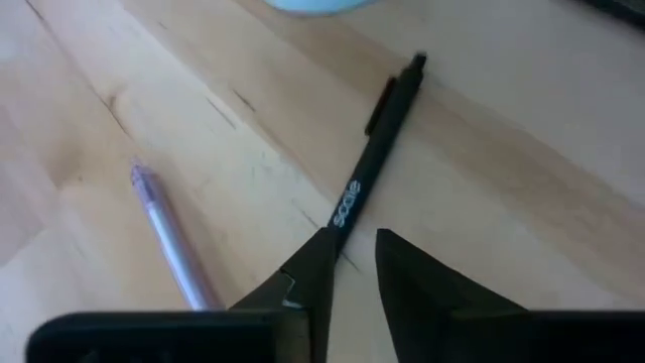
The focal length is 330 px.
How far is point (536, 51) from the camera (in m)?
0.143
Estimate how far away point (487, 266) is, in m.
0.122
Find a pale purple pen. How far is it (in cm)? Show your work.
Location: (166, 237)
Edges: (159, 244), (182, 232)
Apparent size = sqrt((182 - 159)**2 + (244 - 232)**2) = 26 px
Real size ~ 1.1 cm
Distance from the camera = focal length * real size / apparent size = 330 * 1.1 / 26 = 14.0 cm
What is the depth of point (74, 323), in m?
0.035
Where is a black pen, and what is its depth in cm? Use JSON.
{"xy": [375, 151], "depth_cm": 13.7}
